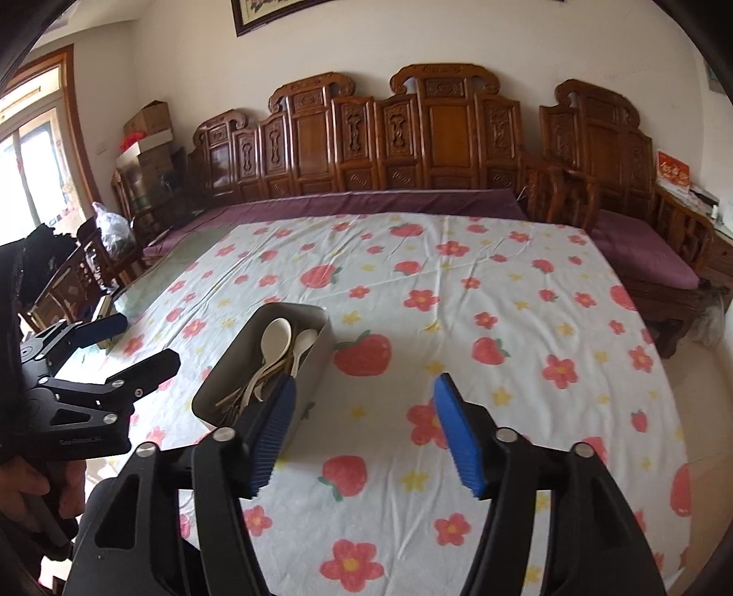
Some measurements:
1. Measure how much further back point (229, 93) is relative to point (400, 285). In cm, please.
Approx. 74.4cm
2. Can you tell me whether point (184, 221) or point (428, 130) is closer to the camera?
Point (428, 130)
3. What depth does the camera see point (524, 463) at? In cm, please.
Approx. 6.4cm
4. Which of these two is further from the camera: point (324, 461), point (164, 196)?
Point (164, 196)
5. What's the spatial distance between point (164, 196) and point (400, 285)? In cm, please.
Approx. 189.6cm
